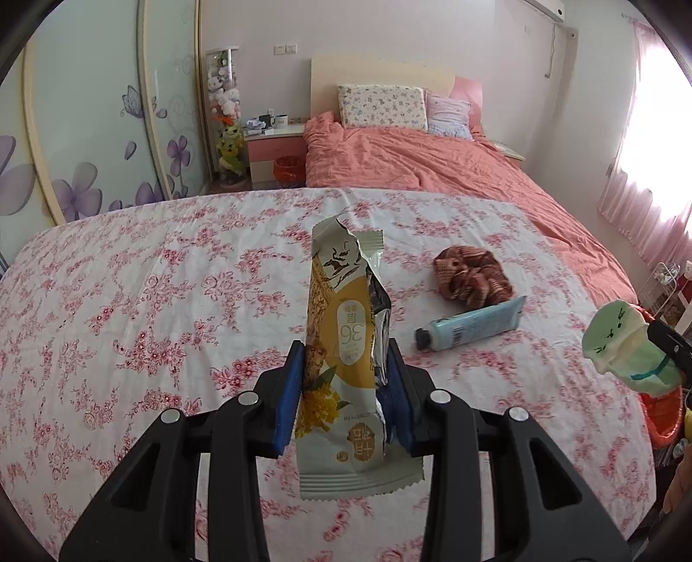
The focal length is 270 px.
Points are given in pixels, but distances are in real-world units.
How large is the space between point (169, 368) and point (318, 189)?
32.1cm

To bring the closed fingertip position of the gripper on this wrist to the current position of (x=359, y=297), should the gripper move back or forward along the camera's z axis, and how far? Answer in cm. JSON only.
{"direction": "back", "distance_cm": 2.3}

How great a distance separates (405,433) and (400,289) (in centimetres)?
19.1

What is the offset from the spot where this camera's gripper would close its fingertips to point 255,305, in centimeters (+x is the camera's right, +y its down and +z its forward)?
(-7.9, -1.4, 9.9)

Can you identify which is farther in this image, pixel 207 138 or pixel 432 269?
pixel 207 138

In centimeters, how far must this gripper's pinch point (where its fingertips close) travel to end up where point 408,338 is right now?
10.0

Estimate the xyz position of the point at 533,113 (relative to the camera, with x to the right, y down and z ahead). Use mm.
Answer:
(2011, -1808, 1886)

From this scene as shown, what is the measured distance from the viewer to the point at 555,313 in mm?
240

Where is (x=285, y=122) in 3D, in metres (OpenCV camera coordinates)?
(-0.444, -1.183, 1.703)

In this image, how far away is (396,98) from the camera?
161.6cm

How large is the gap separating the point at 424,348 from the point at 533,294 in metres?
0.176

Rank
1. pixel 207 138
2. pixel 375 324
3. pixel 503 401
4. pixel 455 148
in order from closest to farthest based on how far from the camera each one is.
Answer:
1. pixel 375 324
2. pixel 503 401
3. pixel 455 148
4. pixel 207 138

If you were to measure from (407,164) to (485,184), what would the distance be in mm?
425

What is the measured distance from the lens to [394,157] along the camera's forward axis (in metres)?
1.275

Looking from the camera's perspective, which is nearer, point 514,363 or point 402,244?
point 514,363

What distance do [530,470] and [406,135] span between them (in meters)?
1.905

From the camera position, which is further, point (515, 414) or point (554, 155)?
point (554, 155)

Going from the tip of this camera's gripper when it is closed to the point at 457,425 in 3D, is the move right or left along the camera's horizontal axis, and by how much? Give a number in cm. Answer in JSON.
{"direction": "right", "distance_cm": 3.1}

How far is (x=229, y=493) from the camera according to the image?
41 millimetres

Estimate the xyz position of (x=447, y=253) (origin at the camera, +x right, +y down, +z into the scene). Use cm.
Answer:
(10.5, -3.0, 25.9)

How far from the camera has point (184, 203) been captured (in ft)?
1.182

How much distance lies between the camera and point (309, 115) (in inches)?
71.18

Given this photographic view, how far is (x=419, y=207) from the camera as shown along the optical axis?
0.371 meters

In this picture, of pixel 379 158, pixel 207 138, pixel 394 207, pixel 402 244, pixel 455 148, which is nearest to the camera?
pixel 402 244

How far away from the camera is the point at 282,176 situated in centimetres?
163.3

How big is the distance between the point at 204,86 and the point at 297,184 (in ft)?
3.830

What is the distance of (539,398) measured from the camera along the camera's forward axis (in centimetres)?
17.1
